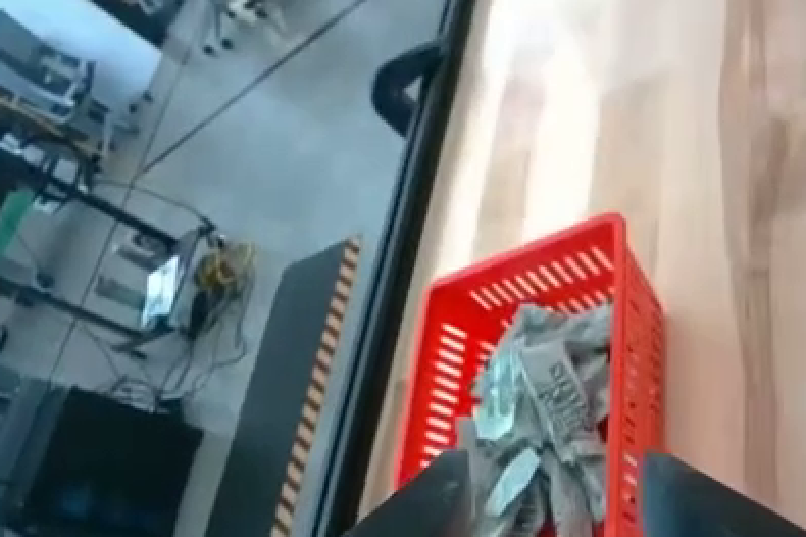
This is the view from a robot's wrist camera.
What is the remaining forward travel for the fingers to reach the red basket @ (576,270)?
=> About 0.191 m along the axis.
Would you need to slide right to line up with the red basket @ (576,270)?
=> Yes
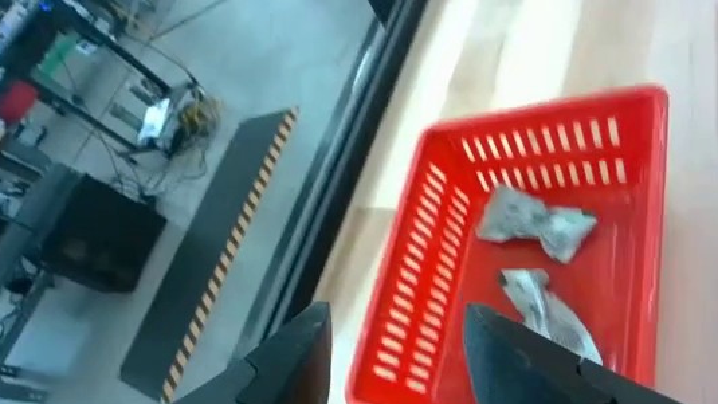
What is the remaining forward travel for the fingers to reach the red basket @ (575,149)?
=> About 0.116 m along the axis.
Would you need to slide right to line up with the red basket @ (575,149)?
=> Yes
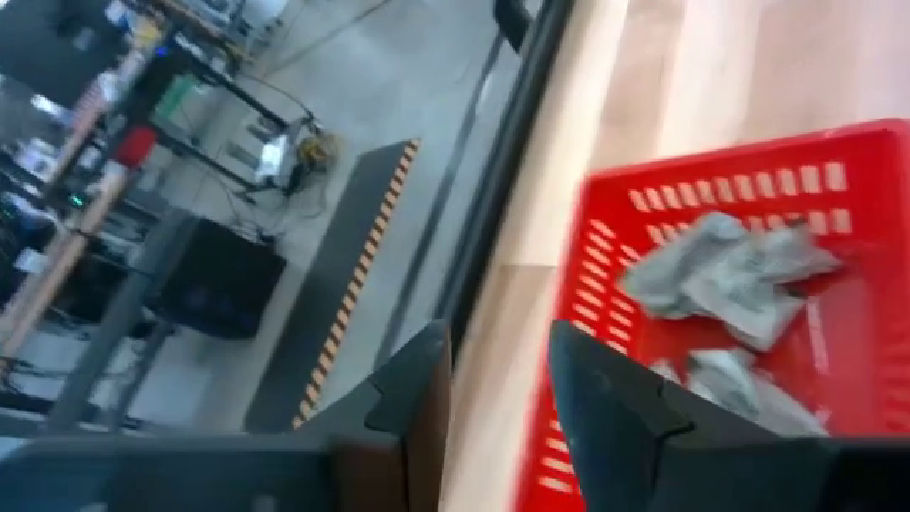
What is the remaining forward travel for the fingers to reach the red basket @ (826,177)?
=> About 0.067 m along the axis.
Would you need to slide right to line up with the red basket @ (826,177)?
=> Yes
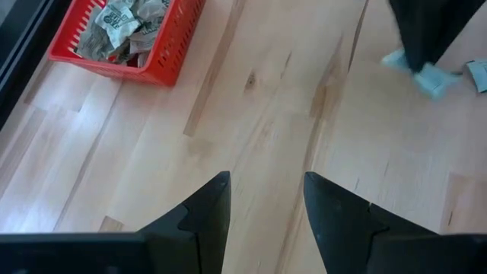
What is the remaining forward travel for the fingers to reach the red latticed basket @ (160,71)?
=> About 0.130 m along the axis.
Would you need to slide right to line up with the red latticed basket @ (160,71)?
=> No
